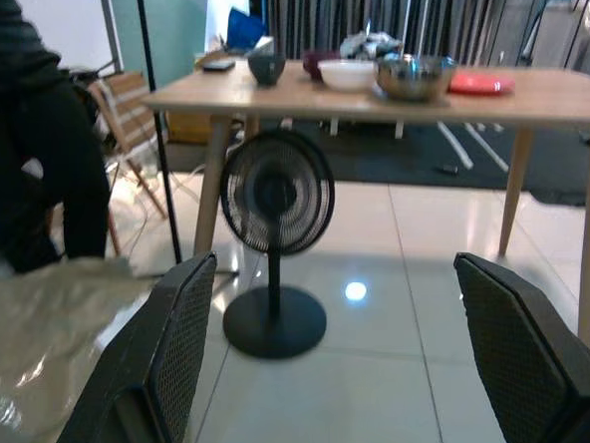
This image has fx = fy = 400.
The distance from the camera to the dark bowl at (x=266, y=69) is 88cm.
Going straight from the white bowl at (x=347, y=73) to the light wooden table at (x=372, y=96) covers 9cm.
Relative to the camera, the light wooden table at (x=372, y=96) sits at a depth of 85cm.
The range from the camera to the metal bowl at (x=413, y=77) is 77cm.
